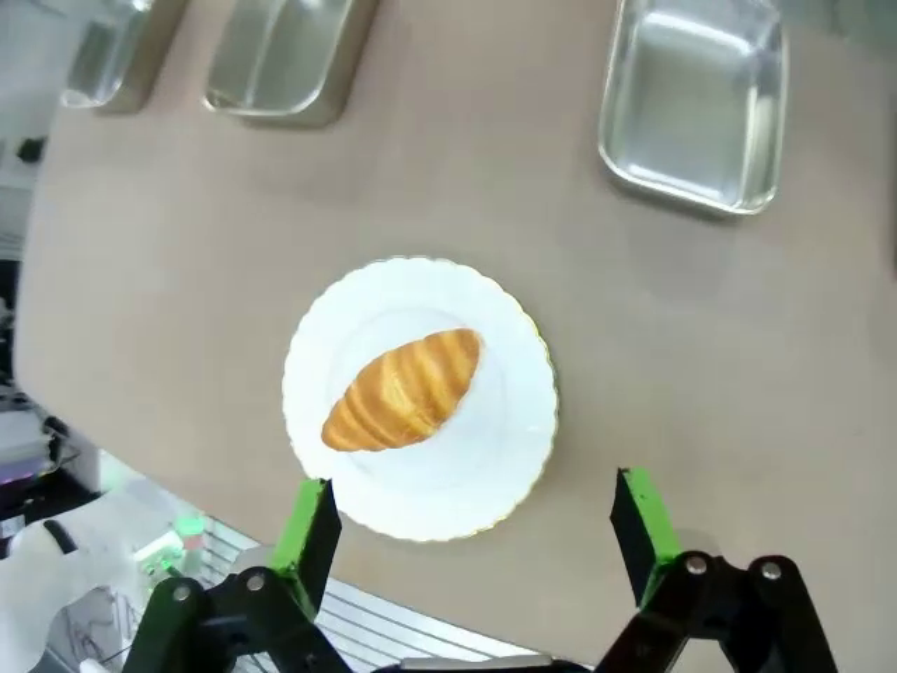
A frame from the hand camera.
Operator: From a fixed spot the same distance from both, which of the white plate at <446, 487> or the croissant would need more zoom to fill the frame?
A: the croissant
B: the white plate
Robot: A
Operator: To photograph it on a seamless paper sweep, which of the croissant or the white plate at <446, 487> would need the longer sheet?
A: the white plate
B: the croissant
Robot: A
